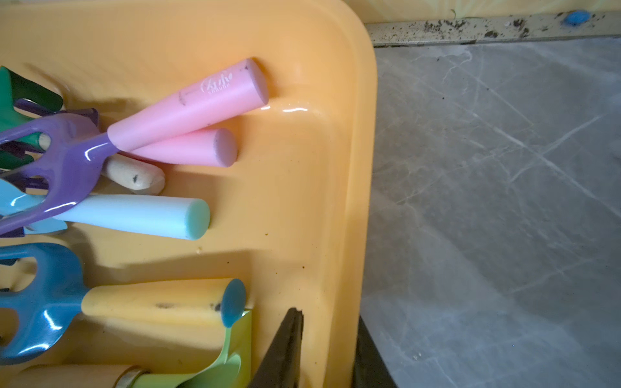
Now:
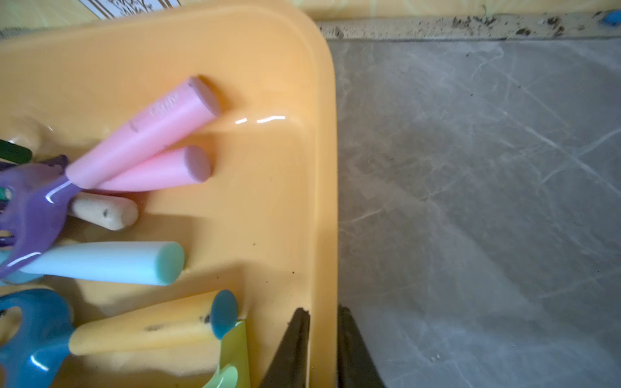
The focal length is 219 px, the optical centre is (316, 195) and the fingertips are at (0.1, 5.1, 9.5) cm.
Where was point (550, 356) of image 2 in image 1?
[524, 347]
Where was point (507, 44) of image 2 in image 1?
[475, 48]
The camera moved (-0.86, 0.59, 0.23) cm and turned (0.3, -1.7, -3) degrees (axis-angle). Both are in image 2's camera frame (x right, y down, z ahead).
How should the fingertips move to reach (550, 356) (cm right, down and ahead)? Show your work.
In image 1: (524, 347)
Lens distortion: small
Without the rotation = (524, 347) rotated by (-0.3, 1.7, 3) degrees = (529, 364)
Disparity in x = 529 - 550 = -21 px
Pixels from centre = 529 - 316 = 213 px
Depth = (focal length * move right - pixels from centre * move ahead) / disparity = (219 * (-0.86) - 213 * 0.23) / (-21) = (-188.34 - 48.99) / (-21) = -237.33 / (-21) = 11.3 cm
Right of the camera: about 12.2 cm
Down from the camera: about 7.8 cm
Offset = (right, down, depth) - fingertips = (12.2, 7.8, 11.3) - (0.1, 5.1, 9.5) = (12.1, 2.7, 1.8) cm
Between the fingers? no
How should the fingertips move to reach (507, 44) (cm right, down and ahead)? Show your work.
In image 1: (475, 48)
Lens distortion: small, but non-square pixels can throw off triangulation
Depth by eye: about 15.1 cm
Right of the camera: about 13.3 cm
Down from the camera: about -9.8 cm
Offset = (right, down, depth) - fingertips = (13.3, -9.8, 15.1) - (0.1, 5.1, 9.5) = (13.2, -14.9, 5.6) cm
Between the fingers? no
